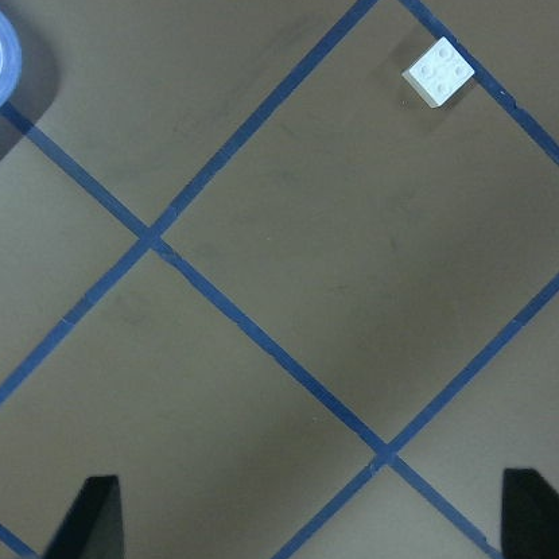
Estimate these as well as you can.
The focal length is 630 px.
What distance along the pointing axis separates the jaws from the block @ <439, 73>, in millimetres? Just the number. 269
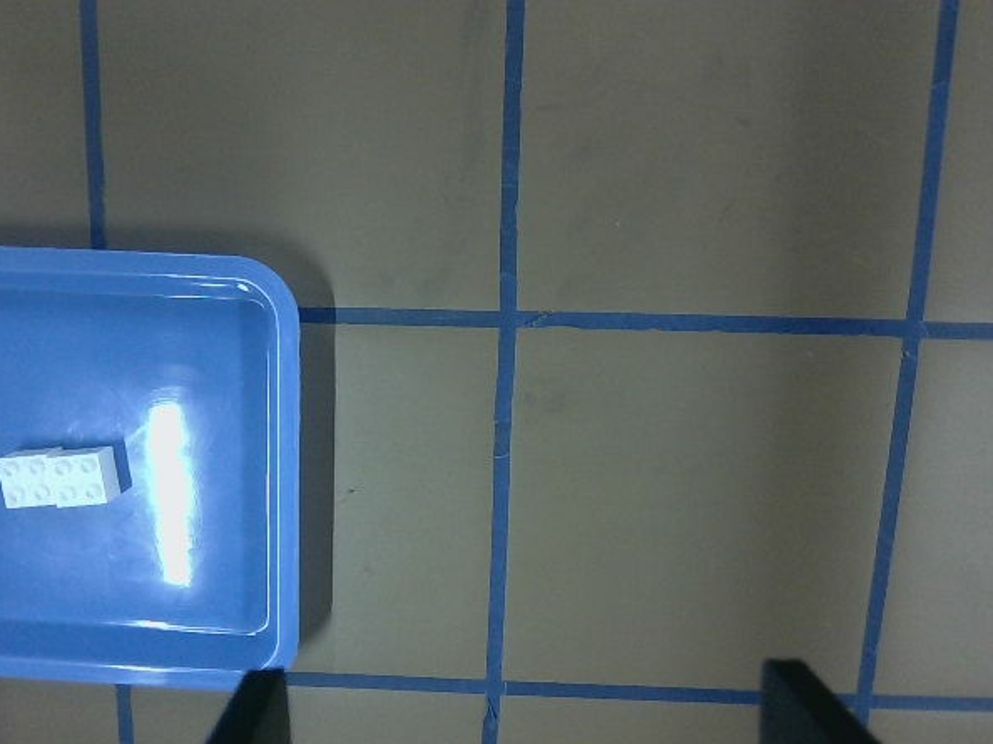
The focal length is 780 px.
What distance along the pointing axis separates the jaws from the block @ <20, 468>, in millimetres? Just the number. 309
